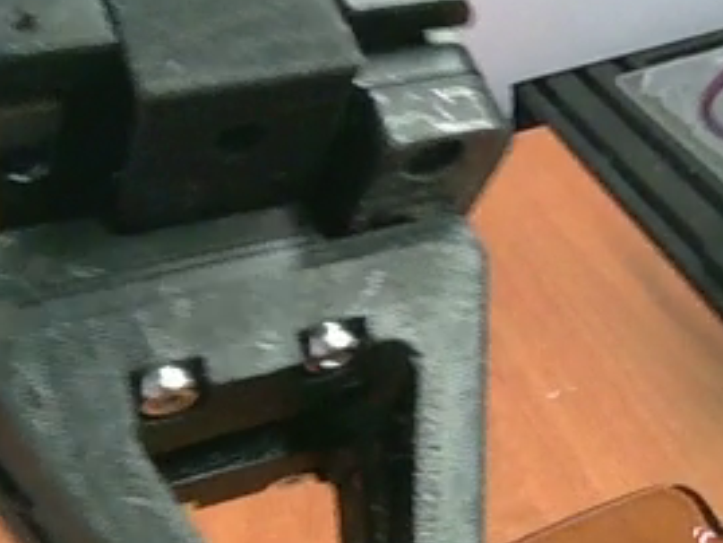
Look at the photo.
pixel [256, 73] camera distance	112 mm
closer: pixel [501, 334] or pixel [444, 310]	Pixel [444, 310]
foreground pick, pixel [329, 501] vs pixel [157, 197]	Pixel [157, 197]
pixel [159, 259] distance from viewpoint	123 mm
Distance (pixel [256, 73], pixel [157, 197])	20 mm
